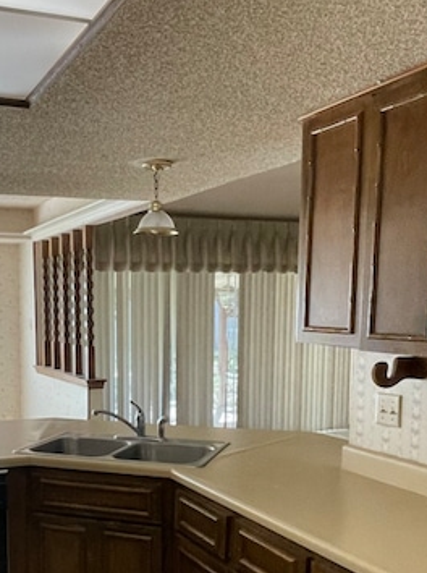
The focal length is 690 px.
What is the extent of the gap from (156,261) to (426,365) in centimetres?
340

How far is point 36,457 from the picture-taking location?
2.70 m

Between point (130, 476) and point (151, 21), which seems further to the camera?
point (130, 476)

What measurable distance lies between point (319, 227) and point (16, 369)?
5.39 m

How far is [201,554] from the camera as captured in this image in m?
2.33

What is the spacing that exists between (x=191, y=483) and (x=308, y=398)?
4.17m

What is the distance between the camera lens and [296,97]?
2.21 metres

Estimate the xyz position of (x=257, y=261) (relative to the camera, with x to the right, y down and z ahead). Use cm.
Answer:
(34, -17, 584)

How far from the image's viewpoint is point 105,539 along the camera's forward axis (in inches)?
102

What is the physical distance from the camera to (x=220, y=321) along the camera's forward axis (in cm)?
603

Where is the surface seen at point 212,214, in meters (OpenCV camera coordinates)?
(-0.03, -0.54, 5.61)

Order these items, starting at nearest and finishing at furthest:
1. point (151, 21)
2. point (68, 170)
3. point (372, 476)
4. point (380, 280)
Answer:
point (151, 21)
point (380, 280)
point (372, 476)
point (68, 170)

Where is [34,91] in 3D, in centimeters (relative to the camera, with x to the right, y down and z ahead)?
(-55, -58, 216)

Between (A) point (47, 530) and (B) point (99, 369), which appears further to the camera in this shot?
(B) point (99, 369)

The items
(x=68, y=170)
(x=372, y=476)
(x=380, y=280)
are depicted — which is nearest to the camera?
(x=380, y=280)

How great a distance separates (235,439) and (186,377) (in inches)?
106

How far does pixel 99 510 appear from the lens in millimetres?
2604

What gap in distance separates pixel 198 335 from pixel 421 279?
396 cm

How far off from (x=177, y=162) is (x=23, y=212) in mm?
3730

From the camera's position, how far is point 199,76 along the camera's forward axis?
199 cm

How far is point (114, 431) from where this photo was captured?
10.7 feet

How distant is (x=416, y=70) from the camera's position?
2.01 metres

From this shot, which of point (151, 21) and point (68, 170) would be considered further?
point (68, 170)
